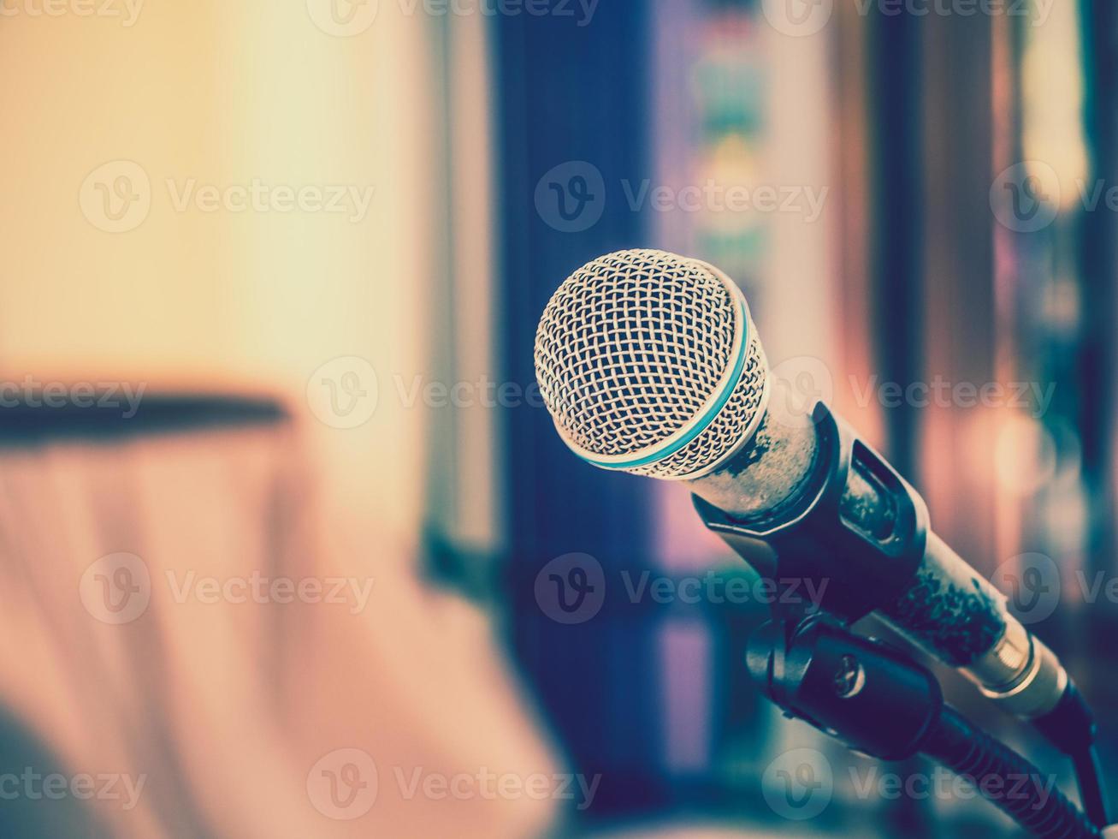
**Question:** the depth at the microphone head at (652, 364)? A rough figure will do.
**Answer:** About 27 cm

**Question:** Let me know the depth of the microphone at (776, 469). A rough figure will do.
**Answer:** About 27 cm

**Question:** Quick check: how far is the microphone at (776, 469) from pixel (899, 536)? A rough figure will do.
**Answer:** About 4 cm

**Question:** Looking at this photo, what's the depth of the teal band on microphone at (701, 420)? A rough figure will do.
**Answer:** About 26 cm

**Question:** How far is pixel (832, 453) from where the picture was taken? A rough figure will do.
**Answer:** About 28 cm

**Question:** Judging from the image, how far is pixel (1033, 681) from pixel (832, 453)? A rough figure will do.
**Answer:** About 9 cm

